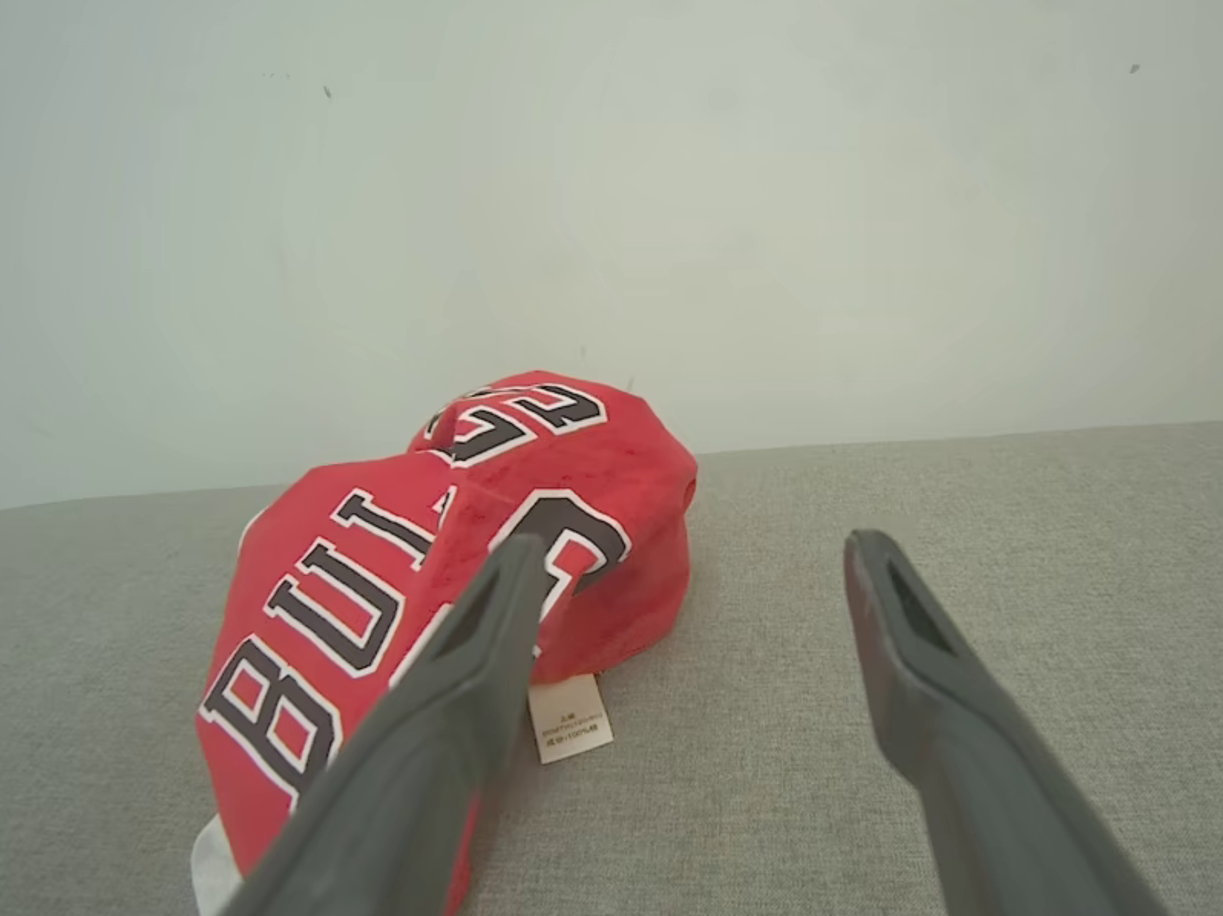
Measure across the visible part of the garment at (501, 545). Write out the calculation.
Physical span ≈ 17.3 cm
Opposite edges: (197, 718), (680, 445)
Span in the image = sqrt((680 - 197)^2 + (718 - 445)^2) = 555 px
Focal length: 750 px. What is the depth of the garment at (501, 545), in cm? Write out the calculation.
Depth = focal length * physical span / span in the image = 750 * 17.3 / 555 = 23.4 cm
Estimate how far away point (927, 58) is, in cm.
50.0
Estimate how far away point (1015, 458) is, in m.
0.429
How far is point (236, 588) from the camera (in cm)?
24.8
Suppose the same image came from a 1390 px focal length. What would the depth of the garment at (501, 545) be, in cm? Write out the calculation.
Depth = focal length * physical span / span in the image = 1390 * 17.3 / 555 = 43.3 cm
